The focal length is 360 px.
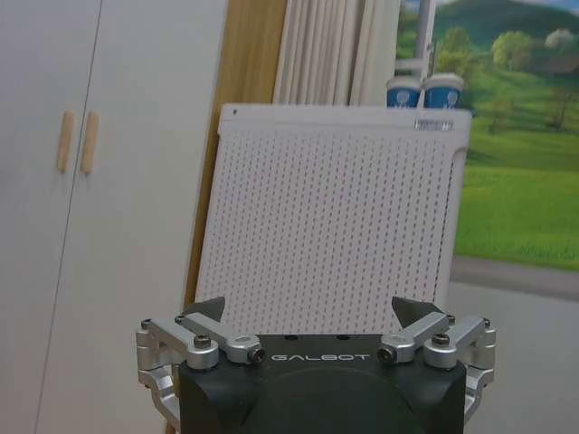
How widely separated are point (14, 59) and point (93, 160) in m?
0.436

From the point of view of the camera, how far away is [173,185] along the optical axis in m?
0.837

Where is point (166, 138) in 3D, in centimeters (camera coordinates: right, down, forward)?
(-29.9, -20.2, 84.9)

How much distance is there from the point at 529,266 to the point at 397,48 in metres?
0.797

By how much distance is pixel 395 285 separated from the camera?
2.254ft

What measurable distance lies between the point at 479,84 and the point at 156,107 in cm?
94.9

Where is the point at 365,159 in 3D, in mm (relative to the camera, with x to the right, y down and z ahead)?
(149, -128, 718)

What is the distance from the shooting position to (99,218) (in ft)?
2.948

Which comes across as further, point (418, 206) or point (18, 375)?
point (18, 375)

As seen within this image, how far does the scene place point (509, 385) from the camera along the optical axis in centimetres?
103.0

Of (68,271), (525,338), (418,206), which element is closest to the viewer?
(418,206)

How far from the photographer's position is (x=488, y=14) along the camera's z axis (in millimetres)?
1093

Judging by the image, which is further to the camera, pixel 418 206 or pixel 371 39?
pixel 371 39

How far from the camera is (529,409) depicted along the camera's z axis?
101.1 cm

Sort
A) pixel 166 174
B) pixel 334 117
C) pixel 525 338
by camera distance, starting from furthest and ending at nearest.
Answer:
pixel 525 338 > pixel 166 174 > pixel 334 117

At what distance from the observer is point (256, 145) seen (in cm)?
79.3

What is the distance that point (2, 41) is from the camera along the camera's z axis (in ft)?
3.397

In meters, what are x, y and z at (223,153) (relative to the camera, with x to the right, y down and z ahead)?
(-0.158, -0.161, 0.818)

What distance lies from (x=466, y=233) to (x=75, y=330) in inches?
44.40

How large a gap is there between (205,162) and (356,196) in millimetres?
358

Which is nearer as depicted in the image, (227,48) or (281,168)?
(281,168)

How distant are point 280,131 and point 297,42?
51.5 centimetres

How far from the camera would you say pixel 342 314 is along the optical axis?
0.714m
